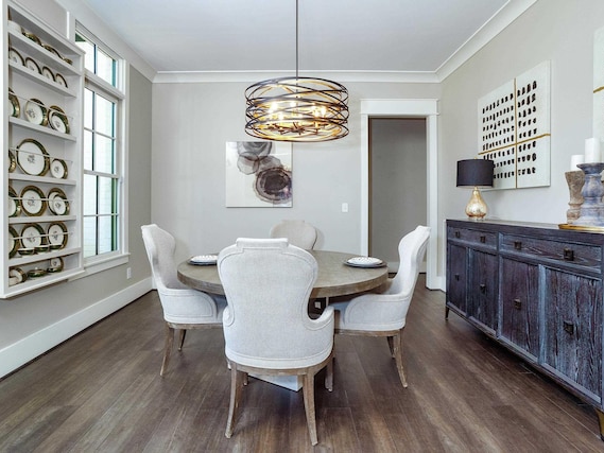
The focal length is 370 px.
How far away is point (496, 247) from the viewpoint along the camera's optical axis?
8.41ft

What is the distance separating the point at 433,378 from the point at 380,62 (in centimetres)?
336

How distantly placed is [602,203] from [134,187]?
4109mm

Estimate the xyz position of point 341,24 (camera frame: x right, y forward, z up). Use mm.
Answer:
(351, 3302, 1797)

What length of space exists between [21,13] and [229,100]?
2.41 meters

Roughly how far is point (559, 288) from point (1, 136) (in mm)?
3224

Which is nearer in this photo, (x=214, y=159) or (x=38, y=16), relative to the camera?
(x=38, y=16)

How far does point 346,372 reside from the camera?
2.41m

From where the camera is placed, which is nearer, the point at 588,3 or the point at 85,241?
the point at 588,3

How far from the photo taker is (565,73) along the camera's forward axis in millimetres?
2525

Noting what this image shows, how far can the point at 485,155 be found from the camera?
3573mm

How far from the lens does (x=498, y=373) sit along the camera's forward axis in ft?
7.80

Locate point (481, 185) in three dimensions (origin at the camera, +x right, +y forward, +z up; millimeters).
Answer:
(1522, 3133, 351)

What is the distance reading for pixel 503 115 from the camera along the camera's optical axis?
3.25 m

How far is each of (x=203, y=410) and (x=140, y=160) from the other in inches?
126

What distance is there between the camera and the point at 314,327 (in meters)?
1.67

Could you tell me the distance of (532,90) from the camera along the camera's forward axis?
2.85 m

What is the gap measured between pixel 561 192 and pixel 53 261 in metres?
3.70

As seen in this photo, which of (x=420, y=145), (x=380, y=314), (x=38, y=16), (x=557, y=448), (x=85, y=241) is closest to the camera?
(x=557, y=448)

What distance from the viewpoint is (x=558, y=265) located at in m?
1.94

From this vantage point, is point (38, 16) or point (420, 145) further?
point (420, 145)

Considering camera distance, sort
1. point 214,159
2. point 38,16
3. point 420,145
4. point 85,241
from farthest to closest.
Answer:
point 420,145 > point 214,159 > point 85,241 > point 38,16

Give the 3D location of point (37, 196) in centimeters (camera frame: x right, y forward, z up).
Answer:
(-183, 258, 21)
